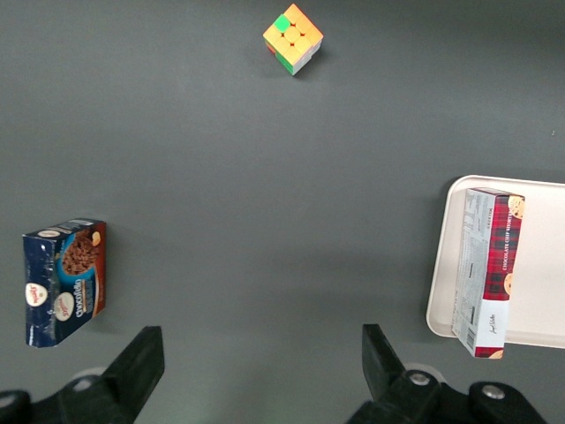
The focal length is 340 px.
the depth at the red cookie box at <487, 269>? -> Approximately 465 mm
At what distance from the camera does the tray at <441, 292> appear? -> Approximately 556 mm
Report the point-to-point distance between the red cookie box at <487, 269> and the tray at <441, 292>. -> Approximately 107 mm
Q: distance between the point at <204, 14> and the point at <309, 334>? -> Approximately 527 mm
